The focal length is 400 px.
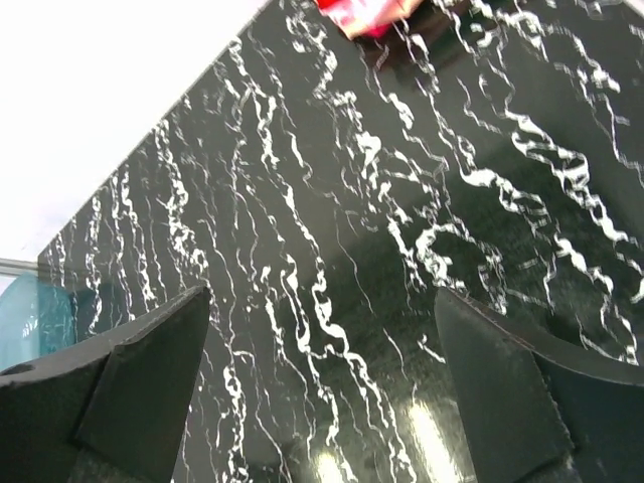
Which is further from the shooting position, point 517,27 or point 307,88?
point 307,88

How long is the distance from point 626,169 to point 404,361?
0.830 feet

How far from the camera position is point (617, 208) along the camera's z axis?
31.3 cm

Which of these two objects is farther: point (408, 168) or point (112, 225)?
point (112, 225)

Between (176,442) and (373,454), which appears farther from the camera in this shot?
(373,454)

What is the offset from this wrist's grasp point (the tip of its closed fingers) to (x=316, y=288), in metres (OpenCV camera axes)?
(-0.010, 0.031, 0.316)

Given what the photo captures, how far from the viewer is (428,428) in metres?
0.363

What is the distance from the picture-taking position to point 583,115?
34.1 centimetres

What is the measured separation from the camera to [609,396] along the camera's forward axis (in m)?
0.059

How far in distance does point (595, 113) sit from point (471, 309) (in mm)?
319

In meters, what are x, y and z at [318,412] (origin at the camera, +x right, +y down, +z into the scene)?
(-0.008, 0.182, 0.431)

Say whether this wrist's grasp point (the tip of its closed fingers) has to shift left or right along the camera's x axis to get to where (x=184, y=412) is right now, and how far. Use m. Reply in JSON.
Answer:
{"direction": "left", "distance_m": 0.043}

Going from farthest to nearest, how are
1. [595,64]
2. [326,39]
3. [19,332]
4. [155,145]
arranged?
[19,332]
[155,145]
[326,39]
[595,64]

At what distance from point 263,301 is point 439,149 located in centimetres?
28.1

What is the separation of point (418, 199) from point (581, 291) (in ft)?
0.557

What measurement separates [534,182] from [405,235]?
5.15 inches

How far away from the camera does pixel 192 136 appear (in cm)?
67.5

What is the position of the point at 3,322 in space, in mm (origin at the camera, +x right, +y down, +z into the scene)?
(-704, 167, 850)

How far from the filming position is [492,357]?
0.099 metres

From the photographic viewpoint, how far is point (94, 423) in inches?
2.97

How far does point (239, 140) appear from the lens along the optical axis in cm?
60.1

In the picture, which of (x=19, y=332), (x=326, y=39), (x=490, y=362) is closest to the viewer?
(x=490, y=362)

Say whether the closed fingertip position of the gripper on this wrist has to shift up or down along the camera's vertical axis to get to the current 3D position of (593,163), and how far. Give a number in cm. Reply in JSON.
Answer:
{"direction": "up", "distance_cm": 8.9}

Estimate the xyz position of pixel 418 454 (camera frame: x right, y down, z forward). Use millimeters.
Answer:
(86, 194, 364)

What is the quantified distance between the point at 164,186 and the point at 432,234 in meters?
0.500

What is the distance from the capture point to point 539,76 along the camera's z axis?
1.207ft

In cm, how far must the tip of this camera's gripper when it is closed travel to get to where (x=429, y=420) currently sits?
27.5
